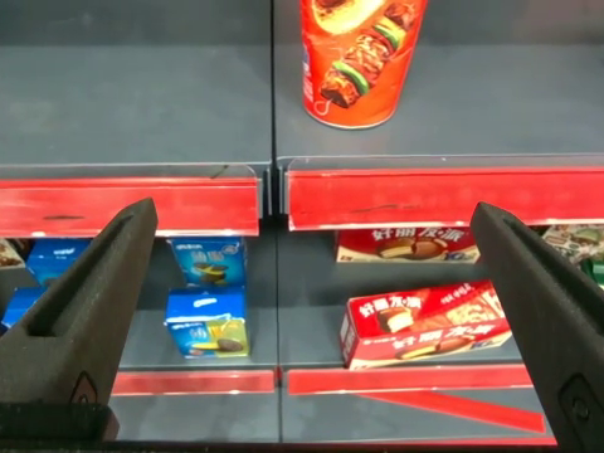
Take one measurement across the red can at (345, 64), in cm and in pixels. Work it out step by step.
Actual span ≈ 7.2 cm
Opposite edges: (306, 64), (409, 64)
Span in the image = 409 − 306 = 103 px
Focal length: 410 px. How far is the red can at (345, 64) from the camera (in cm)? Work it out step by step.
Depth = focal length × actual span ÷ span in the image = 410 × 7.2 ÷ 103 = 28.7 cm
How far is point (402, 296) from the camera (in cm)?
54.3
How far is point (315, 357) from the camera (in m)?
0.603
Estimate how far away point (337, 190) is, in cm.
29.1
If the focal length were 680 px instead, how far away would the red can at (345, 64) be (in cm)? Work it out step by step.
Depth = focal length × actual span ÷ span in the image = 680 × 7.2 ÷ 103 = 47.5 cm
